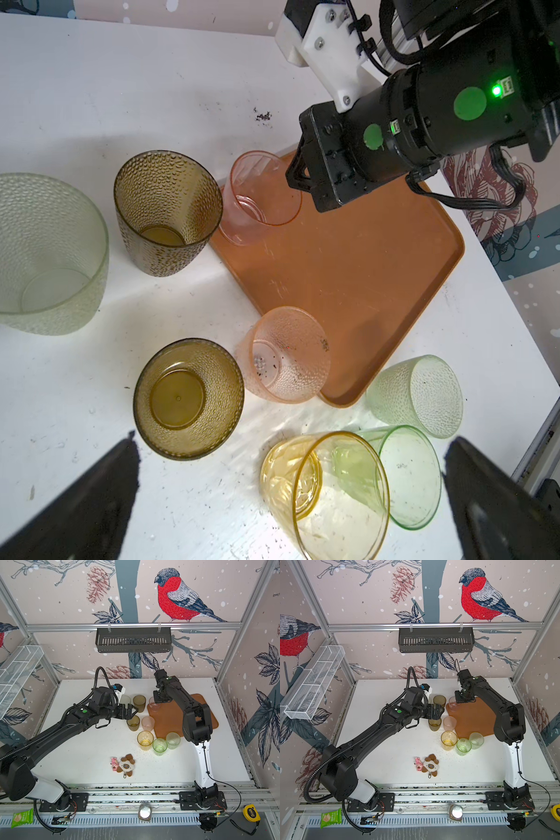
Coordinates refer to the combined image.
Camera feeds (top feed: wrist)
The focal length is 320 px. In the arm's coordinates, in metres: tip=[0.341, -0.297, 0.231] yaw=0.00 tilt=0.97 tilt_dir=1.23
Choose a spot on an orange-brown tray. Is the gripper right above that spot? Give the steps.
Orange-brown tray: pixel (354, 281)
Where the gripper would land: (180, 437)
Offset right in the image ~ 0.198 m
Offset up in the image ~ 0.168 m
Image right, in the arm's axes = (cos(yaw), sin(yaw)) = (cos(0.00), sin(0.00)) = (1.000, 0.000)
Image up, in the arm's axes = (-sin(yaw), cos(yaw)) = (0.000, 1.000)
Move = offset right * image right + offset up * image up = 0.198 * (1.000, 0.000) + 0.168 * (0.000, 1.000) = (0.198, 0.168) m
Goal = tip + move = (0.341, -0.297) + (0.198, 0.168) = (0.539, -0.129) m
Distance to move = sqrt(0.198**2 + 0.168**2) = 0.260 m
Lined up (within 0.02 m)? 0.260 >= 0.02, so no
